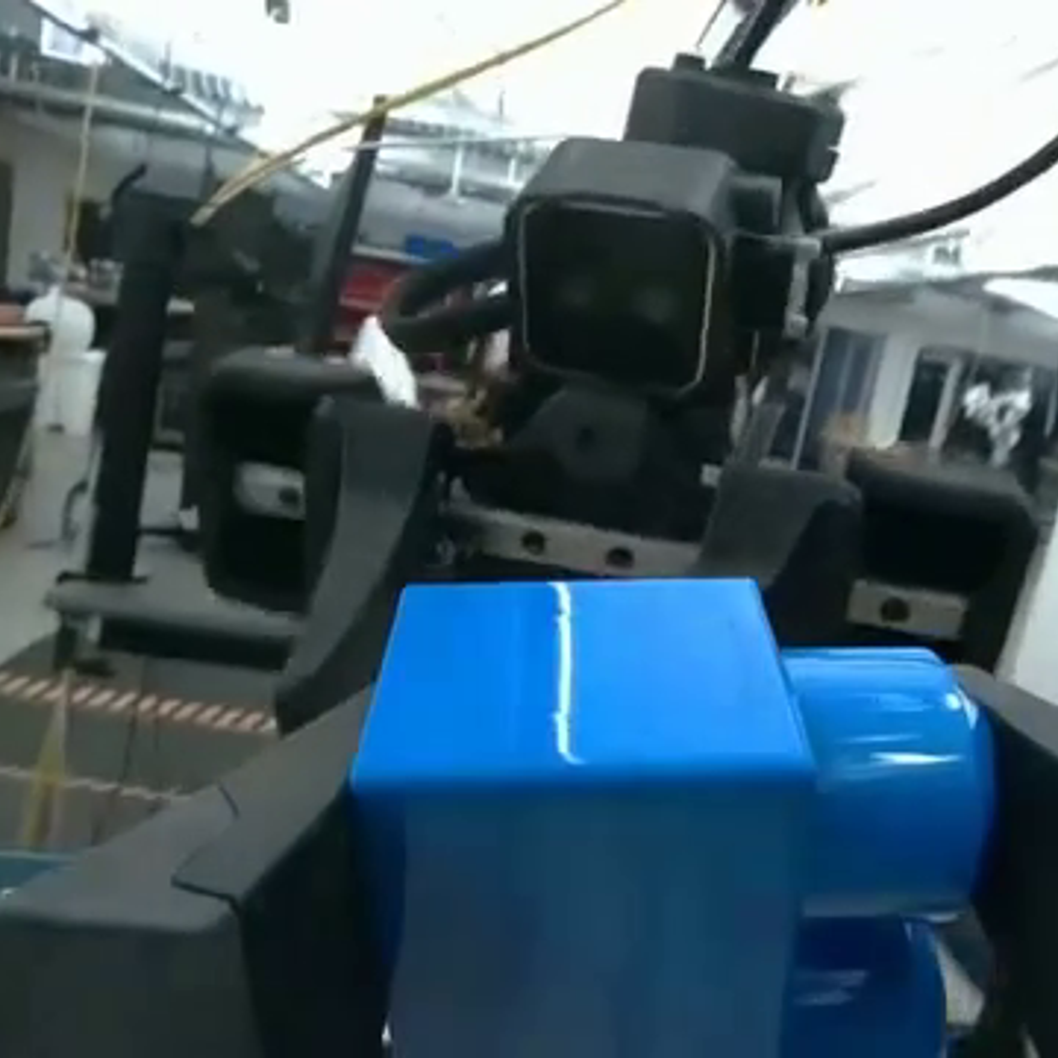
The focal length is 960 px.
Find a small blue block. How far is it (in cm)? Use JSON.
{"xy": [583, 768], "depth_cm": 7.8}
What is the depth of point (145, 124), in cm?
451.2
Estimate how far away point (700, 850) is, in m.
0.08
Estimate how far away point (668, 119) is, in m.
0.25
